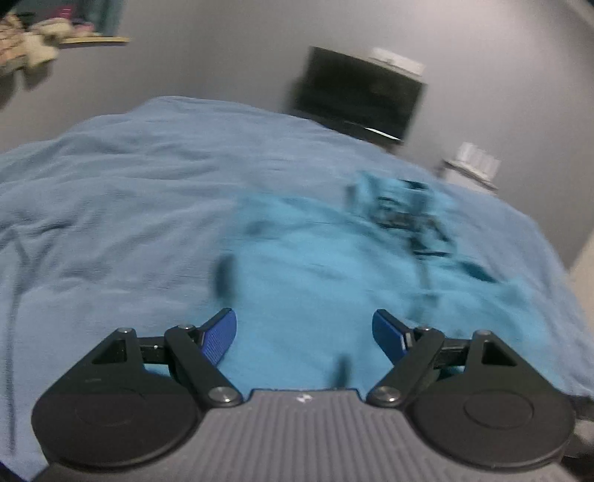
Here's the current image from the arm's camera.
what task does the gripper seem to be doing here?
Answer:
It looks like it's handling or folding a piece of clothing laid out on a bed.
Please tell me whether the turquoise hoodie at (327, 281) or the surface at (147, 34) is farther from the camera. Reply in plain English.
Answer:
Measured from the camera, the farther of the turquoise hoodie at (327, 281) and the surface at (147, 34) is the surface at (147, 34).
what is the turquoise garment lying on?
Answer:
It's lying on the blue-grey bedding.
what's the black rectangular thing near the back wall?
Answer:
a flat screen, likely a TV
